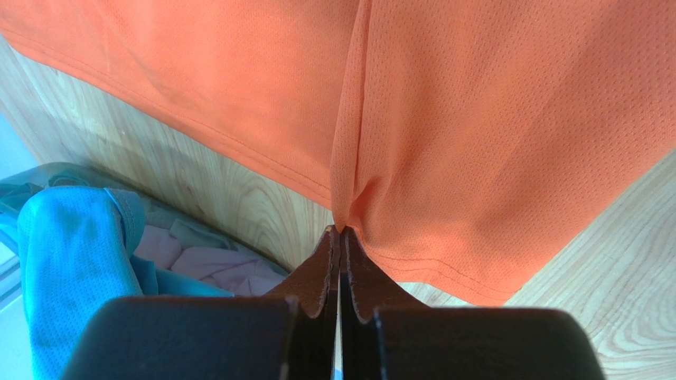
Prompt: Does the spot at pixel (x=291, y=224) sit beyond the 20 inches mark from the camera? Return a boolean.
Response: False

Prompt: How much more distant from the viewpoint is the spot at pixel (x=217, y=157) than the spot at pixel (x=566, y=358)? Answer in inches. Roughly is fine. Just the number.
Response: 7

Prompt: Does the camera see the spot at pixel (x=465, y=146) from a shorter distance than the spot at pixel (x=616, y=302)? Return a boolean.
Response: True

